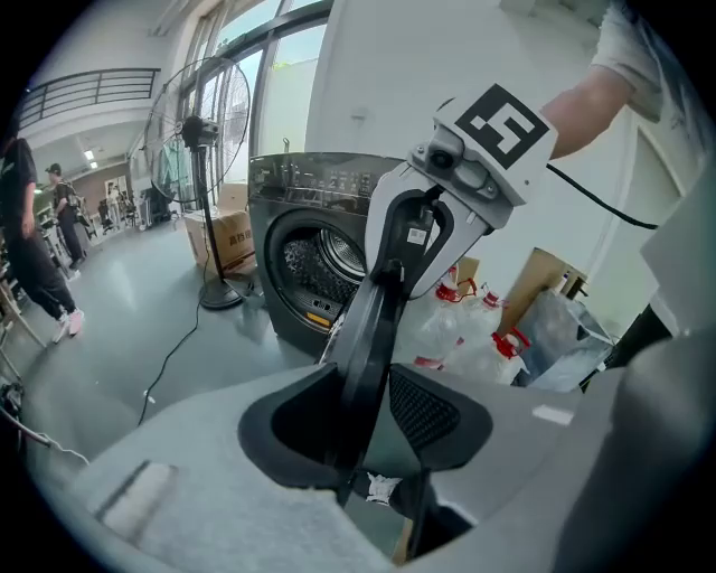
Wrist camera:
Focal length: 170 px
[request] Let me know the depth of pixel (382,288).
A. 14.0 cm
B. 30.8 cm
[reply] A
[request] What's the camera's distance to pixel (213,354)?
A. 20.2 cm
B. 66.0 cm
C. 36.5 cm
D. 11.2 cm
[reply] B
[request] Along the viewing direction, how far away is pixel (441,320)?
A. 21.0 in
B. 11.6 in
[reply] A
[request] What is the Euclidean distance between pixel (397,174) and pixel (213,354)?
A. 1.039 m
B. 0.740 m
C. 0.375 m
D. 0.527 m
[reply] A
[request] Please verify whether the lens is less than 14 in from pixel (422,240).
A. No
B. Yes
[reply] B
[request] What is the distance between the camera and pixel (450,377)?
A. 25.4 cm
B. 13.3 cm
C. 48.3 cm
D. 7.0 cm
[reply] D
